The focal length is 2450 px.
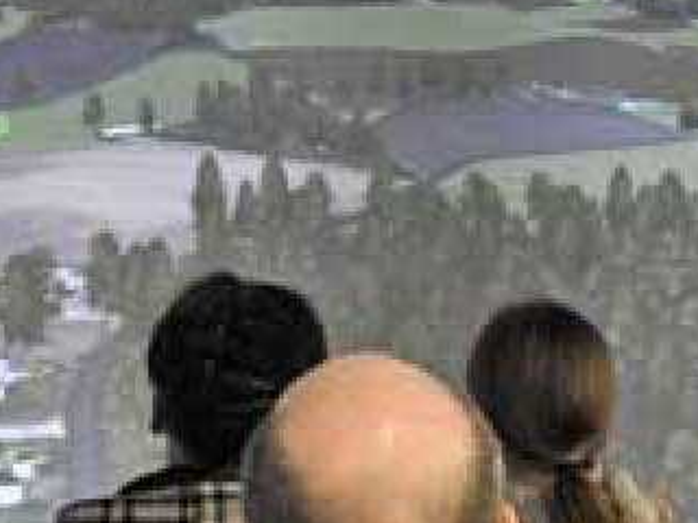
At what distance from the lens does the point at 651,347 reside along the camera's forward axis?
5.88 metres

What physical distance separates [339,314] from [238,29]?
72 cm

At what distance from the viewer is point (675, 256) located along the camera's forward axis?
5914mm

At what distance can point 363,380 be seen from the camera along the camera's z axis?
1.63m

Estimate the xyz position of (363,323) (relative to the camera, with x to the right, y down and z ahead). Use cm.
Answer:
(3, 15, 588)

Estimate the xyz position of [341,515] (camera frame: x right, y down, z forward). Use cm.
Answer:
(0, 16, 157)

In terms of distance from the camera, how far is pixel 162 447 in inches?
217

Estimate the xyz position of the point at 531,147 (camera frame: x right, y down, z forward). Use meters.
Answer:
(0.45, -0.28, 6.00)

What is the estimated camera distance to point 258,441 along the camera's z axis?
5.35ft

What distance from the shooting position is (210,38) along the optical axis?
18.7ft

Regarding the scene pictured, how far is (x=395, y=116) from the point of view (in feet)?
19.4

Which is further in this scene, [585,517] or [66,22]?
[66,22]

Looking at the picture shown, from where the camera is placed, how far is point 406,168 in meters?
5.93

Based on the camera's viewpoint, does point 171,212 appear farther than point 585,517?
Yes

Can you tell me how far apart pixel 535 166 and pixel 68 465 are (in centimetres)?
140

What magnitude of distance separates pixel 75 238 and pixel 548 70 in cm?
130

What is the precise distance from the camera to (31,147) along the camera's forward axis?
540 cm

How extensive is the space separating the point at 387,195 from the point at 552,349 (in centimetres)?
279

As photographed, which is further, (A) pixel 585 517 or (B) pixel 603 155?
(B) pixel 603 155

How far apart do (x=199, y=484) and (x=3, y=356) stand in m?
2.70

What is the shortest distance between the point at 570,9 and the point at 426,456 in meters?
4.43
